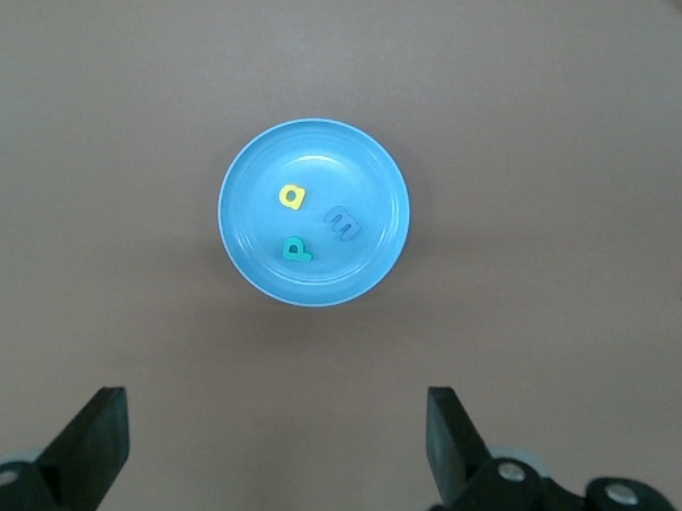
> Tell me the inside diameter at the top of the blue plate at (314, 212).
186 millimeters.
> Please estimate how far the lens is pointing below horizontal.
76°.
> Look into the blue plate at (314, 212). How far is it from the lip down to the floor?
18 millimeters.
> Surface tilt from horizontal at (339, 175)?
2°.
